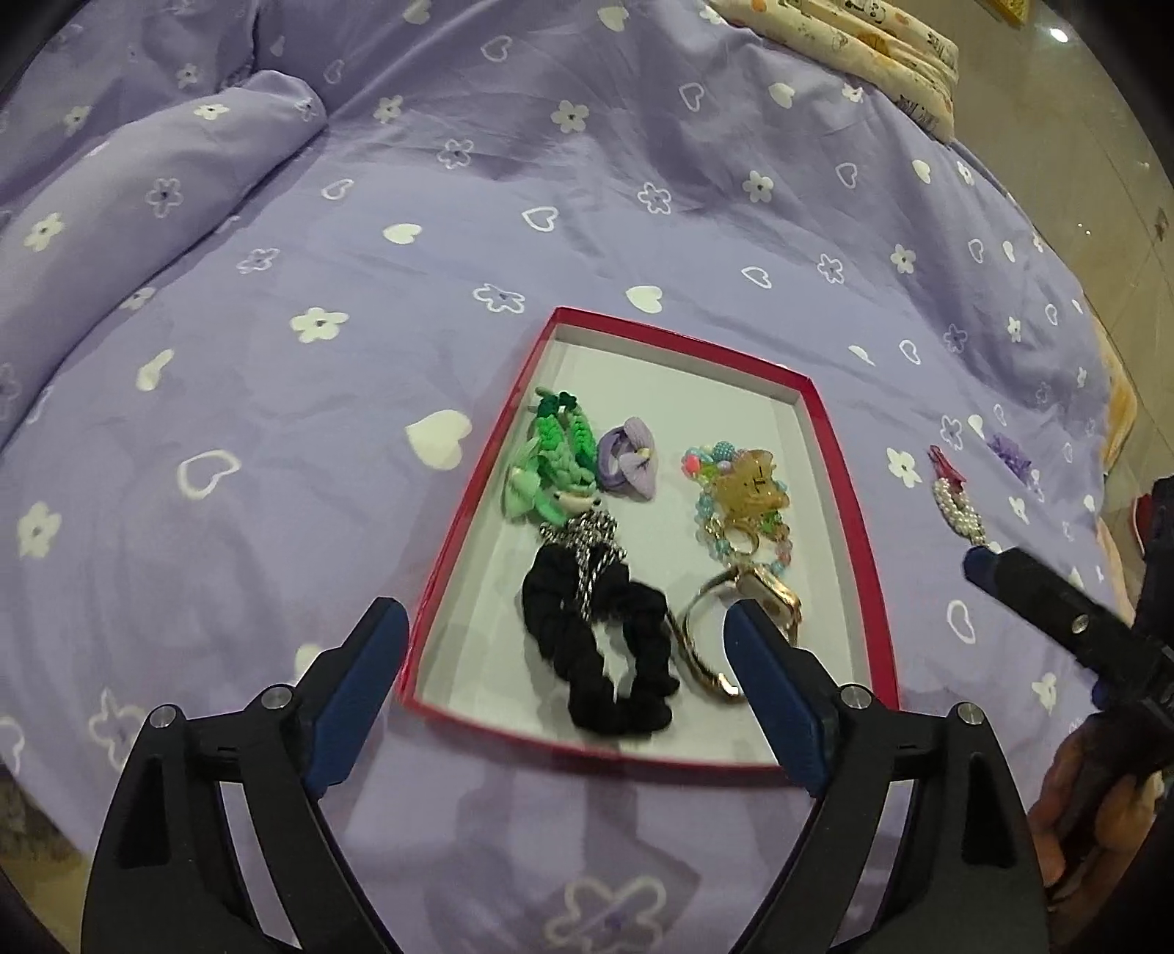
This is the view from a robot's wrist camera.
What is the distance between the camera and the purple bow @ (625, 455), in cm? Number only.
24.3
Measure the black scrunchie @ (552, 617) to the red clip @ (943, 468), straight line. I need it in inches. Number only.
15.3
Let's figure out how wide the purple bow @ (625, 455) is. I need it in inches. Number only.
1.3
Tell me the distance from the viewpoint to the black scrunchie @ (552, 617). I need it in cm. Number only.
17.2
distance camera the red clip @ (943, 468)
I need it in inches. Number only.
12.3
